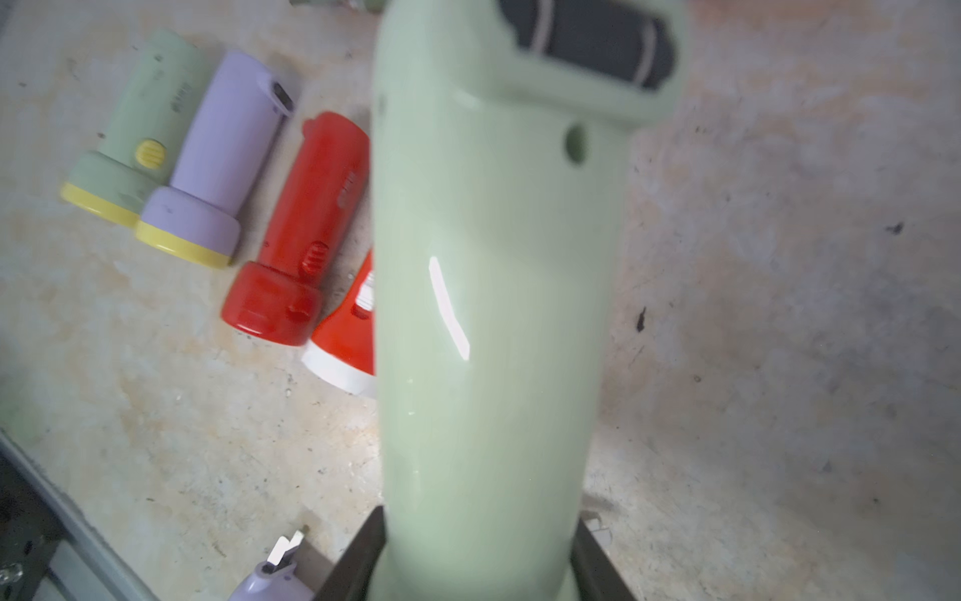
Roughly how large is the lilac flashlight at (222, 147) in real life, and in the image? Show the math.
Actual size ≈ 11.7 cm
Edge pixels: (177, 256), (259, 62)
Size in pixels = √((259 - 177)² + (256 - 62)²) = 211 px
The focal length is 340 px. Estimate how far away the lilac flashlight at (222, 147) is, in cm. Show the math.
Distance = focal length · actual size / size in pixels = 340 · 11.7 / 211 = 18.9 cm
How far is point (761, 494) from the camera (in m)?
0.15
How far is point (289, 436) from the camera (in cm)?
20.8
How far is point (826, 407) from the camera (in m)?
0.15
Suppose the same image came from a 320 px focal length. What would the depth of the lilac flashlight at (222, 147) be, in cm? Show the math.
Distance = focal length · actual size / size in pixels = 320 · 11.7 / 211 = 17.7 cm
